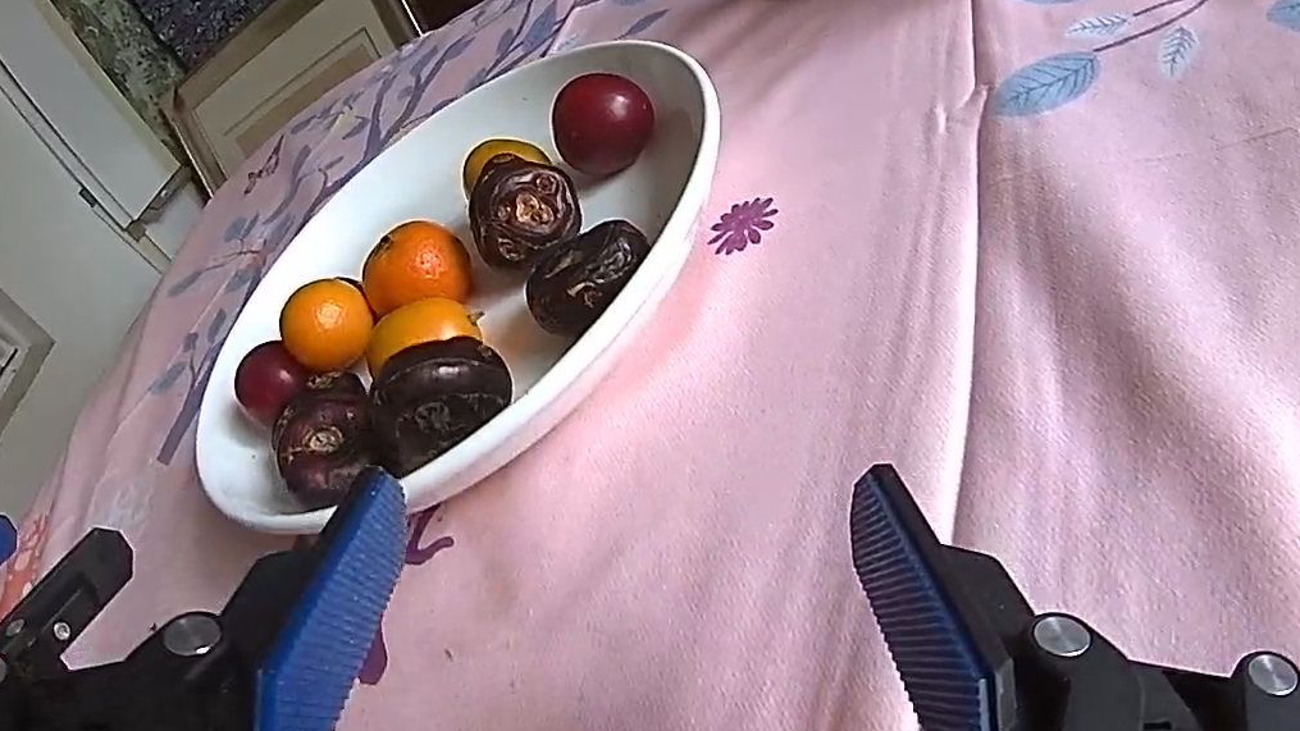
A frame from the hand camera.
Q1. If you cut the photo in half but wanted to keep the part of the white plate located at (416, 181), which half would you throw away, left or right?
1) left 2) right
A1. 2

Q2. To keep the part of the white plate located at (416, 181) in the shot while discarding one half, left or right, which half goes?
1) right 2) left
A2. 1

